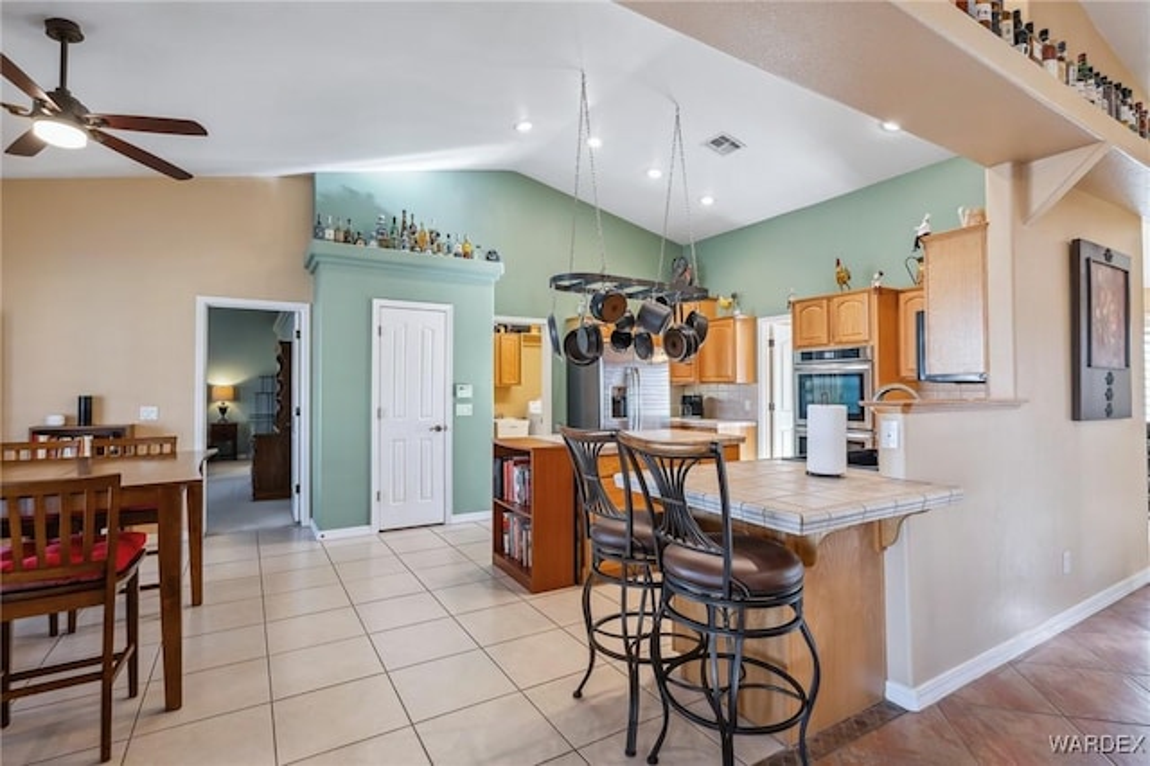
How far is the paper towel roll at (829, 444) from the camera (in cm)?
218.8
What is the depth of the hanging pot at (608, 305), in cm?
340.2
